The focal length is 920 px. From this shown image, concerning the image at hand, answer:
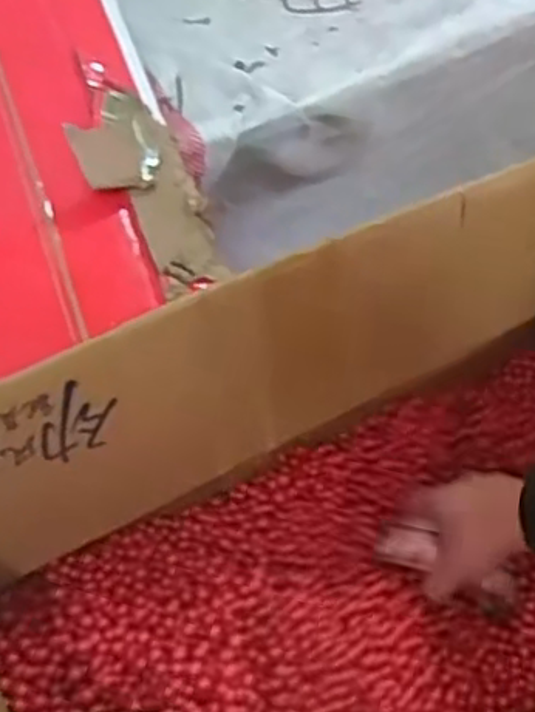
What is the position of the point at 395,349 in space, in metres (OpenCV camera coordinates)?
(0.075, -0.004, 0.533)

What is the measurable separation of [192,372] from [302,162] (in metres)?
0.294

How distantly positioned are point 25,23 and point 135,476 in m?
0.295

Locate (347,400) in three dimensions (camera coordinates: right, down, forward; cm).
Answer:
(4.7, 2.6, 53.9)

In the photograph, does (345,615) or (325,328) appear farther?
(345,615)

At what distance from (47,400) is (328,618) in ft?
0.761

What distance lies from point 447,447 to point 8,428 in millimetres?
316

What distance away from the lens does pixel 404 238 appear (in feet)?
1.575

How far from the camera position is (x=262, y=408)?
0.504 metres

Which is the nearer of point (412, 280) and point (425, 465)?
point (412, 280)

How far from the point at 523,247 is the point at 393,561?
22.7cm

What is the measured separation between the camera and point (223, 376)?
1.556ft

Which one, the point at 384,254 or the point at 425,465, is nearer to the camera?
the point at 384,254

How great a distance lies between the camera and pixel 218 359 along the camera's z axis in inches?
18.25

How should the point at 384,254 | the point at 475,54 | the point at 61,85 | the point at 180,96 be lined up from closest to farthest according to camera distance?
the point at 384,254 < the point at 61,85 < the point at 180,96 < the point at 475,54

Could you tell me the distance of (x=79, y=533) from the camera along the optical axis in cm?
48.6

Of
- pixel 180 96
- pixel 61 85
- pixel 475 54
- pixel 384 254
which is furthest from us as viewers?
pixel 475 54

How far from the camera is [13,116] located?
21.54 inches

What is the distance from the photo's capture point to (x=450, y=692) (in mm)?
529

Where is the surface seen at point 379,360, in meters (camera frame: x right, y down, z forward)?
(0.066, 0.002, 0.532)

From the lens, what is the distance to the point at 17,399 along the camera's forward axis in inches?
16.20

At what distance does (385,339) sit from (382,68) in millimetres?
240

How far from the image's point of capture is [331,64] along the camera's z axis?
2.139 feet
